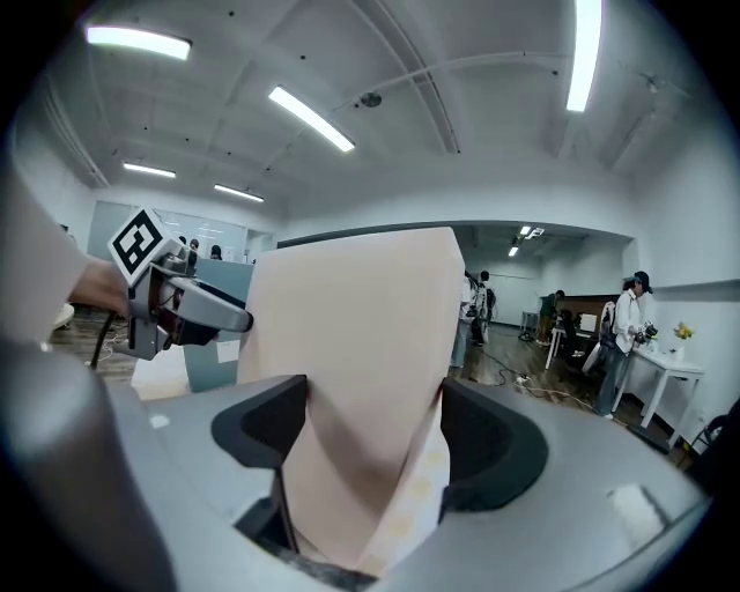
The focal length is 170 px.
Check whether the distance from the camera to the surface at (x=249, y=183) exceeds 20 feet. Reply YES or NO. NO
Give me the depth of the surface at (x=311, y=216). Give it in feet. Leave out the unit. 13.6
Order the surface at (x=426, y=186) and the surface at (x=227, y=281) by distance to the camera: which is closest? surface at (x=227, y=281)
How far off is the surface at (x=294, y=216) from whoever took this picture, in feet? Leave out the unit. 15.2
